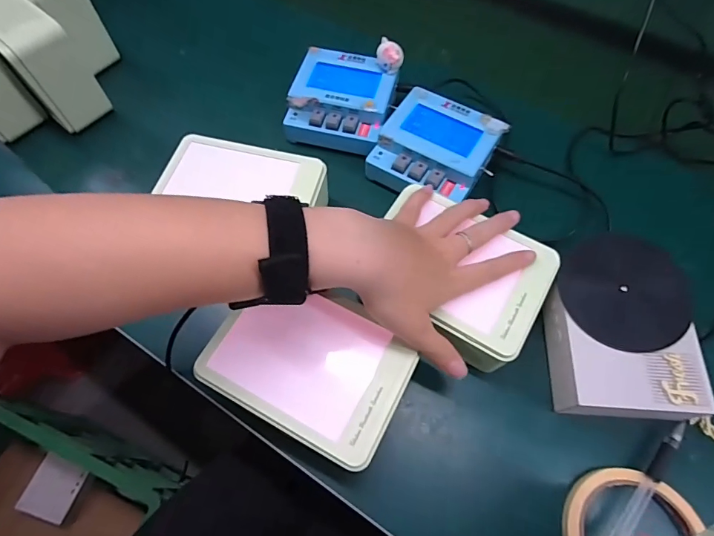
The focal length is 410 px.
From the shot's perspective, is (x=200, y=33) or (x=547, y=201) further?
(x=200, y=33)

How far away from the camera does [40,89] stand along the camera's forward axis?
16.08 inches

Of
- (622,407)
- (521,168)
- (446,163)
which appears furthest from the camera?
(521,168)

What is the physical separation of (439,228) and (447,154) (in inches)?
3.90

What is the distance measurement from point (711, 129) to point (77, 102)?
0.642 meters

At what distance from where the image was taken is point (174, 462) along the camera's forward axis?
1.040 m

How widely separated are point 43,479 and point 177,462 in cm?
31.7

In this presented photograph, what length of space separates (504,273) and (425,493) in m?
0.173

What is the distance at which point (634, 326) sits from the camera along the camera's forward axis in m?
0.315

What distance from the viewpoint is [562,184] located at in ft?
1.343

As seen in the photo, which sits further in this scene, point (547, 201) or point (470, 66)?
point (470, 66)

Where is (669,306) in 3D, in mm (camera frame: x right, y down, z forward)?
(234, 29, 309)

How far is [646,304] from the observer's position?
0.314 meters

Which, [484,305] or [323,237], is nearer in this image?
[323,237]

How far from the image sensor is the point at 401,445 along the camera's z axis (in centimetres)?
31.5

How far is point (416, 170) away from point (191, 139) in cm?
21.2

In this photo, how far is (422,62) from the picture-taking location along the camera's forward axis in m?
0.545

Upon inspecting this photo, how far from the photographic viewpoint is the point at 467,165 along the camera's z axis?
1.230 feet

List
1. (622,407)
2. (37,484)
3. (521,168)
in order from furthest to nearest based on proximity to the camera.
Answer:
(37,484) → (521,168) → (622,407)

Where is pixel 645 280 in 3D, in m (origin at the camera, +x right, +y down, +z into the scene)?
(0.221, 0.010, 0.317)

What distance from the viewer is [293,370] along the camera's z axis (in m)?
0.320

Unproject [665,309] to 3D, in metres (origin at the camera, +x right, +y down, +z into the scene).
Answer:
(0.231, 0.031, 0.310)

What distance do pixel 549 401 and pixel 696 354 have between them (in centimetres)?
10.6
